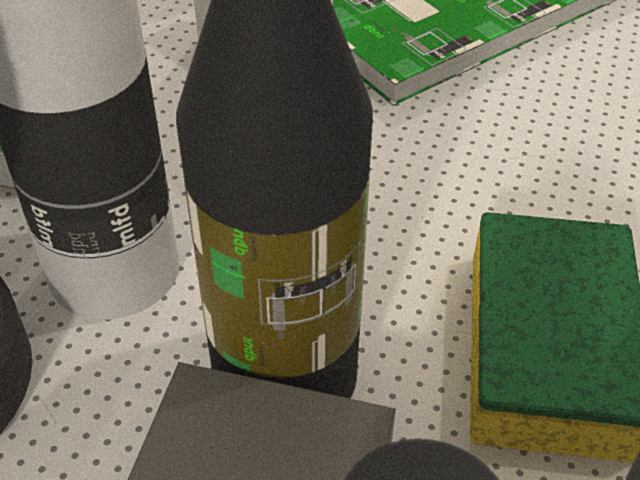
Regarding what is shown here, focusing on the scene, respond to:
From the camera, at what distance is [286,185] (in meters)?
0.257

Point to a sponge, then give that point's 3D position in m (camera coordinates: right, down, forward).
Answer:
(555, 337), at (0.091, 0.038, 0.350)

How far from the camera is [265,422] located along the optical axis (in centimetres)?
30.8

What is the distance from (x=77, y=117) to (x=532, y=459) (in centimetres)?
21.2

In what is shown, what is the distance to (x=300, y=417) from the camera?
0.310m

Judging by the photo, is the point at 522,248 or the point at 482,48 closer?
the point at 522,248

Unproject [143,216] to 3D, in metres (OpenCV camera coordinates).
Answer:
(-0.071, -0.009, 0.363)

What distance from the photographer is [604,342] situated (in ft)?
1.142

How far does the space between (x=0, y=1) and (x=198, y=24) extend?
0.816 ft

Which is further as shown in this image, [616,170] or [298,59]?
[616,170]

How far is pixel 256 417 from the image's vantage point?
1.016 feet

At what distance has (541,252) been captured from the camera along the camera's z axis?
380 mm

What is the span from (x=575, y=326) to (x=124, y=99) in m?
0.191

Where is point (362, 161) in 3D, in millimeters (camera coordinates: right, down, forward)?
(13, -24, 272)

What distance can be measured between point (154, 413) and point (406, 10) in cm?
29.0

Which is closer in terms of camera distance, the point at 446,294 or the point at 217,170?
the point at 217,170

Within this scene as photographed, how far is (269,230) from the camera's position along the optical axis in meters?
0.271

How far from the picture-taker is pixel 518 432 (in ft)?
1.120
